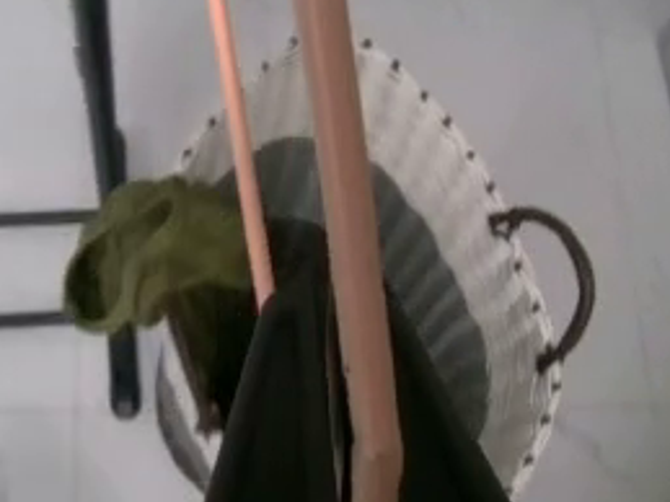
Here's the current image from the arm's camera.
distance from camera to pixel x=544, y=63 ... 54.4in.
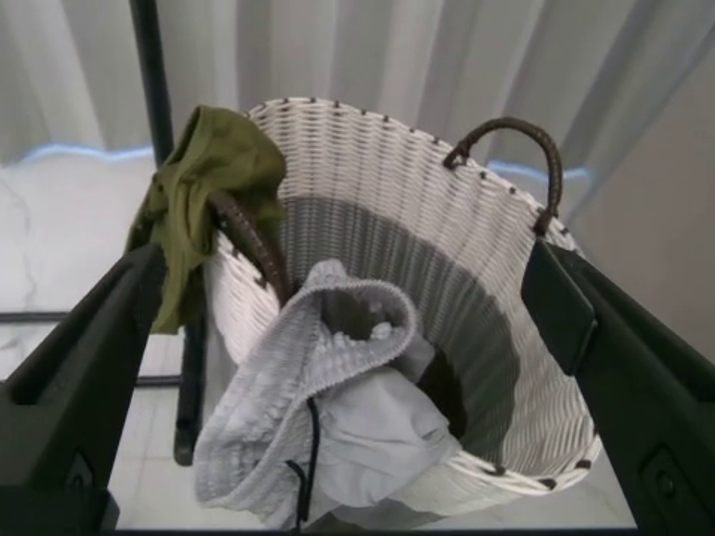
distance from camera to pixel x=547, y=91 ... 47.0in.
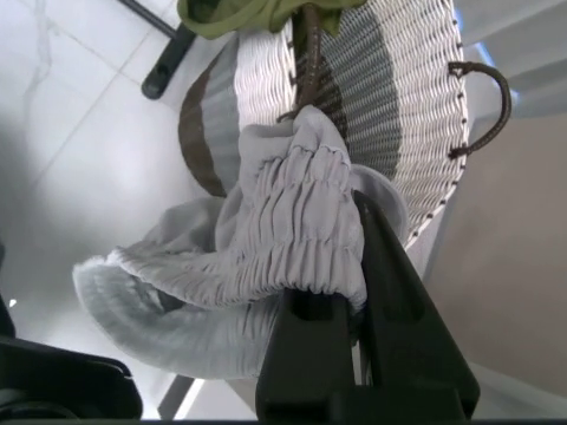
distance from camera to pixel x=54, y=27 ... 27.9in.
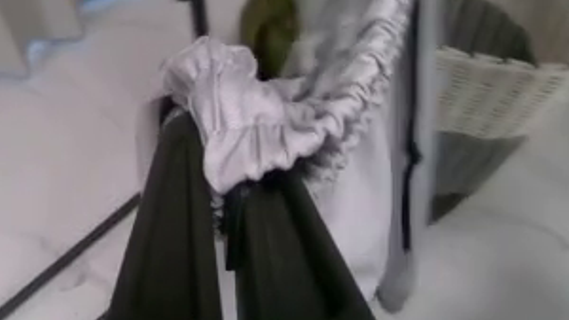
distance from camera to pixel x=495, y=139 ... 34.7in.
